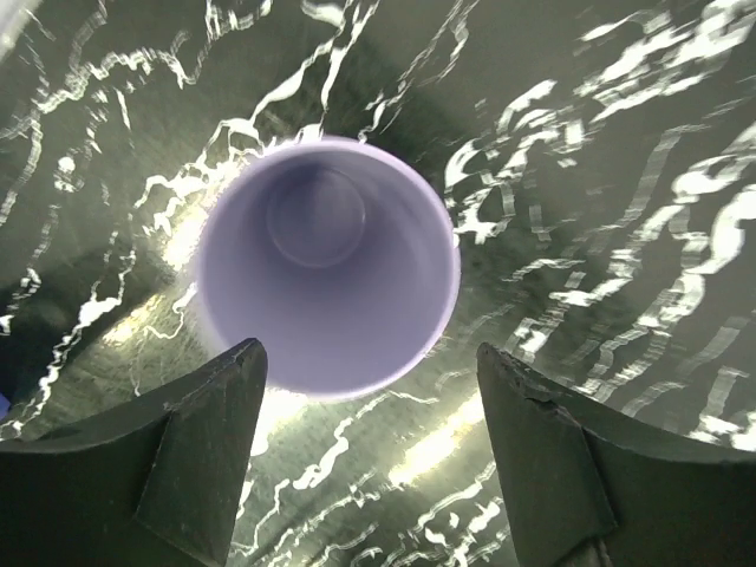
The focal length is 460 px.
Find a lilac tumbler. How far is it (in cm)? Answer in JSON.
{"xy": [328, 254], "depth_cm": 26.4}
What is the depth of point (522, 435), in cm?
10.6
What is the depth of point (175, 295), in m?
0.276
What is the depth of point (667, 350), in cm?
31.5
